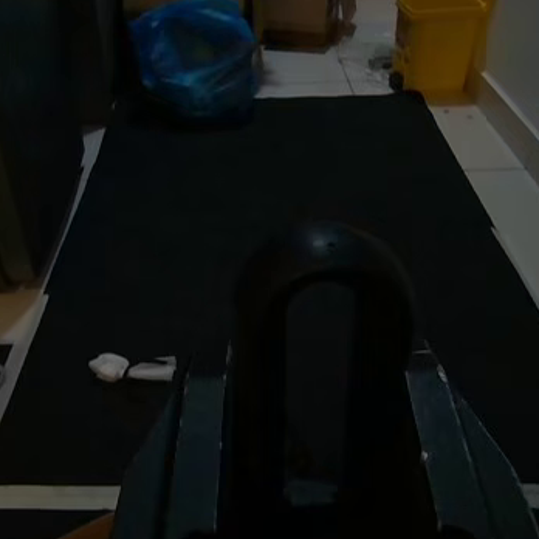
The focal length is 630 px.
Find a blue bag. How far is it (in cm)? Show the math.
Location: (209, 82)
Endpoints: (141, 72), (256, 46)
Apparent size = √((256 − 141)² + (72 − 46)²) = 118 px
Real size ≈ 30.4 cm
Depth = focal length × real size / apparent size = 630 × 30.4 / 118 = 162.3 cm
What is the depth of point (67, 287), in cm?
114.9
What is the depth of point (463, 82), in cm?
173.1
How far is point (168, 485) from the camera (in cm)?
7.1
